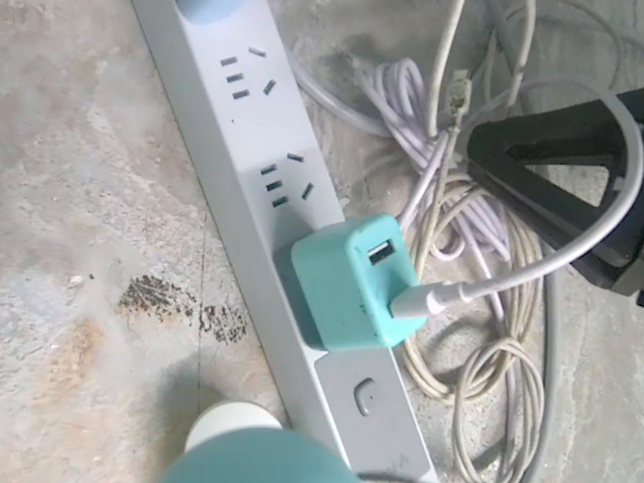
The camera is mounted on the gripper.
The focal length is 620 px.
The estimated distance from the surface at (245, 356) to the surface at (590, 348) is 24.5 centimeters.
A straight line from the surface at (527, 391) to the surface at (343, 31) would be 21.3 centimeters long.
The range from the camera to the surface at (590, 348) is 40.3 centimeters.
